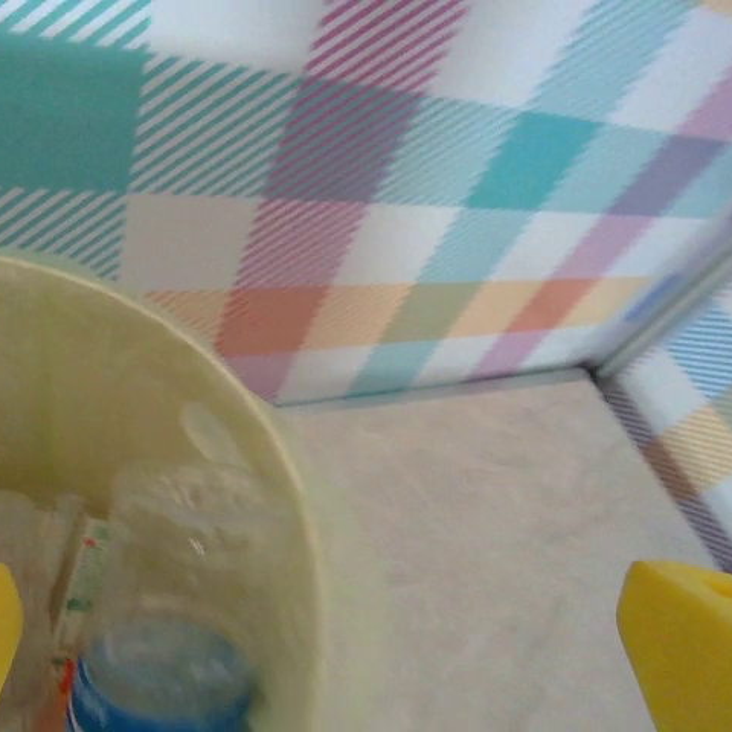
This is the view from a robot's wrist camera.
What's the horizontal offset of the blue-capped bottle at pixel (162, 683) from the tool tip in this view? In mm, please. 53 mm left
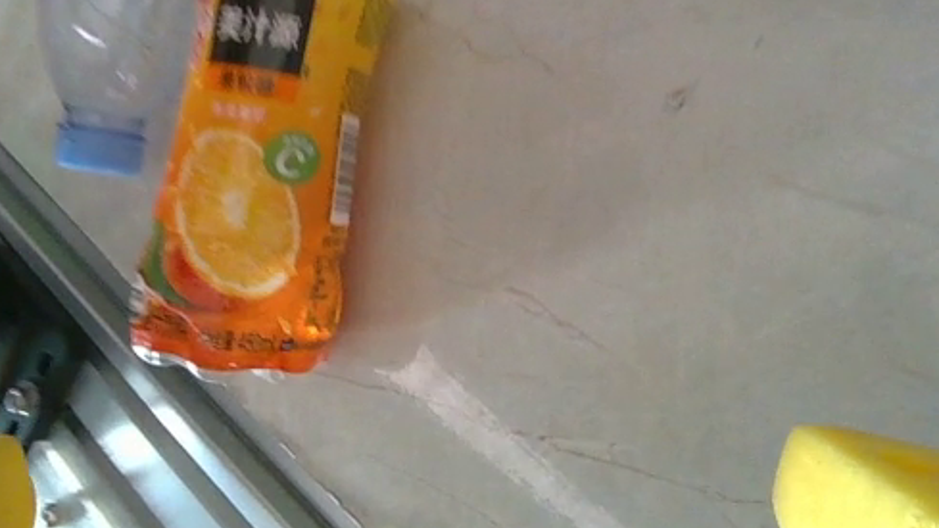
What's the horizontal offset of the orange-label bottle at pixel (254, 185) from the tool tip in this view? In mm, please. 39 mm left
